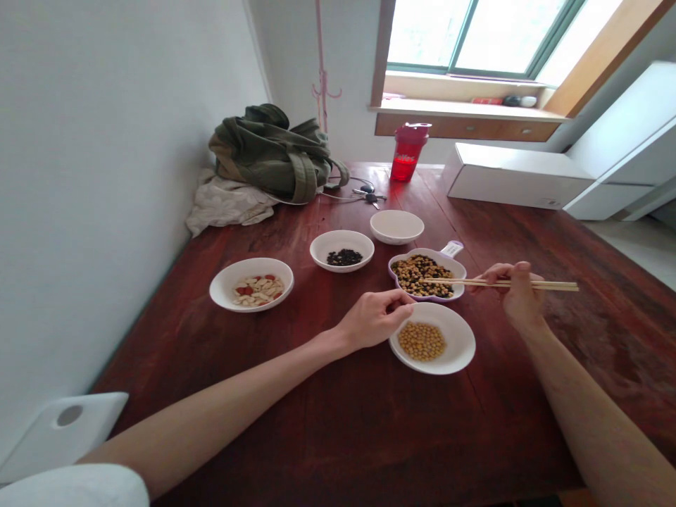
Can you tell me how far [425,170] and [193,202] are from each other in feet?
2.408

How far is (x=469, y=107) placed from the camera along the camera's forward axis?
1560mm

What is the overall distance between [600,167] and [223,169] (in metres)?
2.406

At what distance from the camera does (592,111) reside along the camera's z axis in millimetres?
1362

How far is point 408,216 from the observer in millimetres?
480

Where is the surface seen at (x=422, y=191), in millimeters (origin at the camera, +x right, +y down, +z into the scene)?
(270, -259, 673)

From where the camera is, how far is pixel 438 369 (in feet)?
0.888

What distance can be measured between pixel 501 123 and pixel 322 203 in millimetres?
1928

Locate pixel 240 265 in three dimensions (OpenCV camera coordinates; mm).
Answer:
(-164, 26, 408)

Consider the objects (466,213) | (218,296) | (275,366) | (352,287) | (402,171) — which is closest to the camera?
(275,366)

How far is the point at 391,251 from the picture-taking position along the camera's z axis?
0.477m

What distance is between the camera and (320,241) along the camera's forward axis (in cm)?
43.4

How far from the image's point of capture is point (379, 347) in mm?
332

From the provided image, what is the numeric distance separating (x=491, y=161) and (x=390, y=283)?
53.7 cm

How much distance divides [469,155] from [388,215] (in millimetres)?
374

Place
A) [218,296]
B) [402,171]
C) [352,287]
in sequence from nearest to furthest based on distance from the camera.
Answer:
[218,296] < [352,287] < [402,171]

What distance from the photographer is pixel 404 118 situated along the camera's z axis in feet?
4.994

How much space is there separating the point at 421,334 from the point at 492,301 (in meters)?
0.170

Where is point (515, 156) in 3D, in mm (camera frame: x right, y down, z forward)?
(522, -379, 588)

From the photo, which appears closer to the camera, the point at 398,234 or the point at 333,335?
the point at 333,335

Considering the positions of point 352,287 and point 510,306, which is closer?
point 510,306

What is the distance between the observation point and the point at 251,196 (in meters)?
0.537

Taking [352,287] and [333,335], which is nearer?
[333,335]
